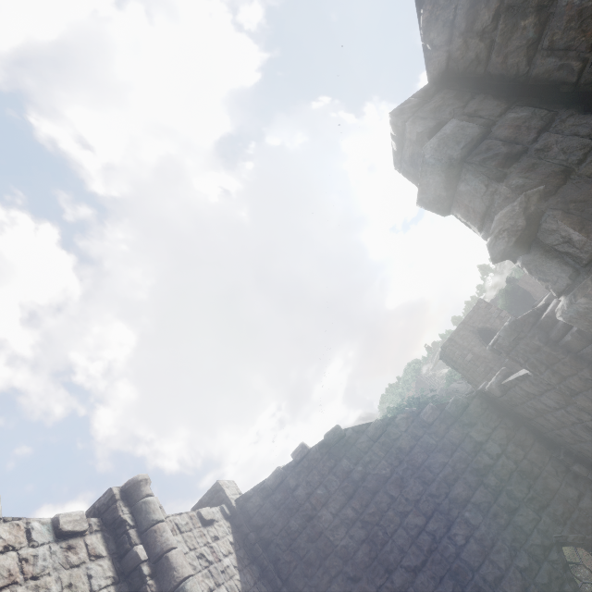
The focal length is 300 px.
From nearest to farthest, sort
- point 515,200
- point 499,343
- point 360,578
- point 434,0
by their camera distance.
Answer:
point 515,200 → point 434,0 → point 499,343 → point 360,578

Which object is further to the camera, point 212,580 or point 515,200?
point 212,580

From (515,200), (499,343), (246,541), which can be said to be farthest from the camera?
(246,541)

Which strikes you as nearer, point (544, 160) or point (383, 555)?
point (544, 160)

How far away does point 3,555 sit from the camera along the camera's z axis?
4.23 m

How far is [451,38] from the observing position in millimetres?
3604

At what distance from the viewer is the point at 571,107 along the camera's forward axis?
10.5ft

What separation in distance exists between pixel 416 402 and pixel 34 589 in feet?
140

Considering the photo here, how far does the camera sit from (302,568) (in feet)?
29.1

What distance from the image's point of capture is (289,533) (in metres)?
9.42

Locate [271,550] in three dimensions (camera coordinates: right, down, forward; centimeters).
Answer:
(-77, 801, 930)

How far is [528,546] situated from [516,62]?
10998 millimetres

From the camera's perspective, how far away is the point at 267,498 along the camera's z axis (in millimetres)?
10102

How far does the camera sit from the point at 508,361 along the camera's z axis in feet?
77.3

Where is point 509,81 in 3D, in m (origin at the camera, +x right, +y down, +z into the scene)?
(2.52, -2.53, 3.50)

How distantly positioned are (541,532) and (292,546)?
6.97m

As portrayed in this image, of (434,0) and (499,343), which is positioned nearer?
(434,0)

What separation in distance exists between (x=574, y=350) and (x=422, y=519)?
6.63 metres

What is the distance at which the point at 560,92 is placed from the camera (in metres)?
3.24

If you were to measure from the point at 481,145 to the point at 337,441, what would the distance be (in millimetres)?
9802

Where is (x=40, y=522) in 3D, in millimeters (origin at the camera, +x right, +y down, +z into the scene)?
(-4310, 3811, 4988)

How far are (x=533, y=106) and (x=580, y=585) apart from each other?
11347 millimetres

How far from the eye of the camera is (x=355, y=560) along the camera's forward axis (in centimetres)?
864
